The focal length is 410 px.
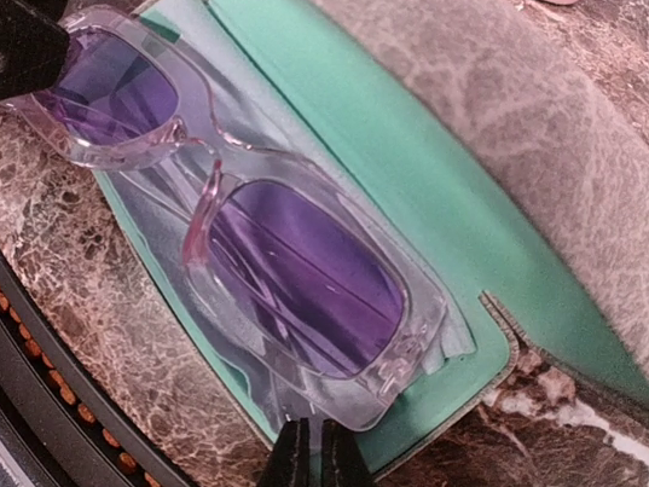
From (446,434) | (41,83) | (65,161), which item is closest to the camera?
(41,83)

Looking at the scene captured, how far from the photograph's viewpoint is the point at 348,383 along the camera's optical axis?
91 millimetres

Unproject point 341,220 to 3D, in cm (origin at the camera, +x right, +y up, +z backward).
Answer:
(0.4, 0.5, -9.5)

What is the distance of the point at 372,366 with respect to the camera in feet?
0.302

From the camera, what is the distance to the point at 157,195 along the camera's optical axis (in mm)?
100

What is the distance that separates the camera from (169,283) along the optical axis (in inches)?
3.97

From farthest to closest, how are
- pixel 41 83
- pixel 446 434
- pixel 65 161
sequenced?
1. pixel 65 161
2. pixel 446 434
3. pixel 41 83

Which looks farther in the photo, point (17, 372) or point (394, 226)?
point (17, 372)

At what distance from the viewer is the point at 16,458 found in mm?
116

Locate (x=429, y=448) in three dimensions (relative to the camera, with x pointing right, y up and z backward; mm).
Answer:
(31, -60, -109)

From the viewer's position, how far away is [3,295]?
0.133m

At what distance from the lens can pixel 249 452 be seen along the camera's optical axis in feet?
0.371

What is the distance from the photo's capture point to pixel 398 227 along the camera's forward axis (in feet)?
0.315

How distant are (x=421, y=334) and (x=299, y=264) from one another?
3.3 centimetres

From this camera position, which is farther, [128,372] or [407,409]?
[128,372]

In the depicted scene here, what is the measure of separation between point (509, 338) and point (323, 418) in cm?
5.0

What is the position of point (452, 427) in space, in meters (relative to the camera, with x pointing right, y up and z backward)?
(0.037, -0.054, -0.109)

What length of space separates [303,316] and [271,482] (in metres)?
0.038

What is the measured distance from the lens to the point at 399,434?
3.75 inches

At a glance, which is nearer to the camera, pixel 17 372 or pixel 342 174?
pixel 342 174

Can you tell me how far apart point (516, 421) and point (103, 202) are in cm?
15.0

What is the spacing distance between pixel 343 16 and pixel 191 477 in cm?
13.1

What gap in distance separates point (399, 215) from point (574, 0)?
0.117 meters
